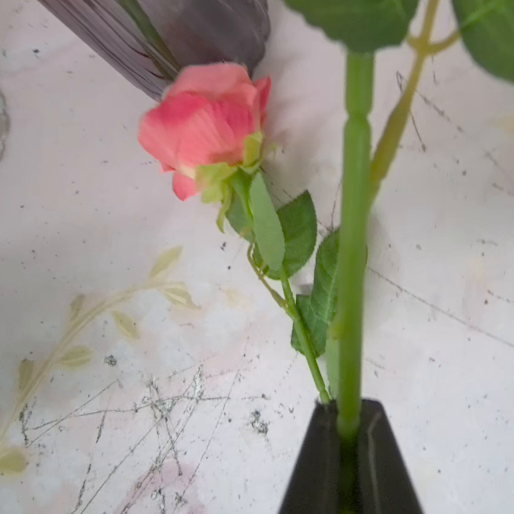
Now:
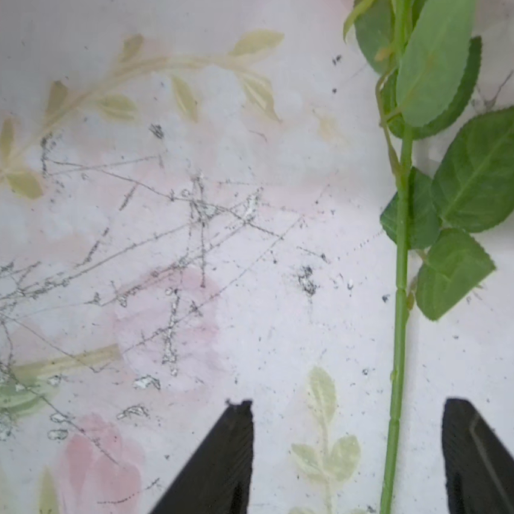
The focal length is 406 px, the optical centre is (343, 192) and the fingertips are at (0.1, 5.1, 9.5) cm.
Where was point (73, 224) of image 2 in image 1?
[60, 477]
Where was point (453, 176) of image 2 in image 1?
[321, 288]
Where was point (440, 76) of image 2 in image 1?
[273, 232]
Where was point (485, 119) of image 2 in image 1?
[328, 239]
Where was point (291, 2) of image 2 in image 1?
[180, 222]
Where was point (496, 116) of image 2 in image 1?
[334, 234]
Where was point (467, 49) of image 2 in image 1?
[279, 210]
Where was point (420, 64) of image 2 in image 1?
[262, 229]
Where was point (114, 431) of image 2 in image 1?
out of view
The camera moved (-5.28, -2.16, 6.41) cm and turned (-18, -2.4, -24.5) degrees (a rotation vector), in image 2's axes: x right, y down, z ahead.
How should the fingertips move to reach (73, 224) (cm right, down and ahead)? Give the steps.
In image 1: (60, 477)
Lens distortion: small, but non-square pixels can throw off triangulation
Depth by eye ~ 23.5 cm
Right of the camera ~ -15.7 cm
Down from the camera ~ 1.7 cm
Offset = (right, down, depth) - fingertips = (-15.7, 1.7, 23.5) - (0.1, 5.1, 9.5) = (-15.8, -3.4, 14.0) cm
If I closed now, would that point be between the fingertips? no
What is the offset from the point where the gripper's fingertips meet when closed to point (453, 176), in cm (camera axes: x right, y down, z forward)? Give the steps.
In image 1: (321, 288)
Lens distortion: small
Corrected for the turn = (321, 288) rotated by (18, 2.4, 24.5) degrees = (328, 149)
Disparity in x = 328 - 453 = -125 px
Pixels from centre = 328 - 343 = -15 px
Depth = (focal length * move right - pixels from centre * move ahead) / disparity = (406 * (-5.28) - (-15) * 6.41) / (-125) = (-2143.68 - (-96.15)) / (-125) = -2047.53 / (-125) = 16.4 cm
Right of the camera = (x - centre x) * depth / focal length = (453 - 343) * 16.4 / 406 = 4.4 cm
Down from the camera = (y - centre y) * depth / focal length = (176 - 192) * 16.4 / 406 = -0.6 cm
Offset = (right, down, depth) - fingertips = (4.4, -0.6, 16.4) - (0.1, 5.1, 9.5) = (4.3, -5.7, 6.9) cm
If I closed now, would that point be between the fingertips? no
